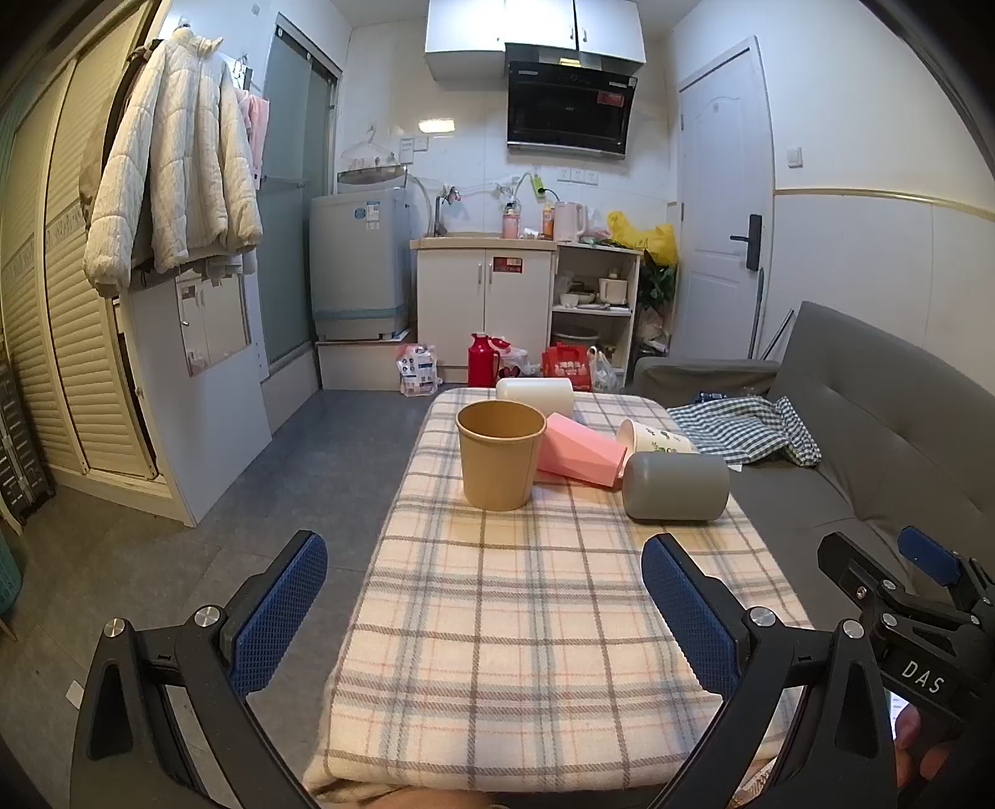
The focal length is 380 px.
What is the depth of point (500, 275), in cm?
184.7
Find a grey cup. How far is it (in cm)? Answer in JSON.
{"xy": [676, 486], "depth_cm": 33.0}
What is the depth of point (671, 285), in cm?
195.8
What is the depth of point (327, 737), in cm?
16.5
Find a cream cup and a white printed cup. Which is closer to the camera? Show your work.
Cream cup: at (535, 394), depth ≈ 50.5 cm
White printed cup: at (653, 436), depth ≈ 40.0 cm
Depths: 40.0 < 50.5
Closer: white printed cup
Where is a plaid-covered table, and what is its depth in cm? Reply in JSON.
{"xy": [529, 598], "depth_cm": 28.0}
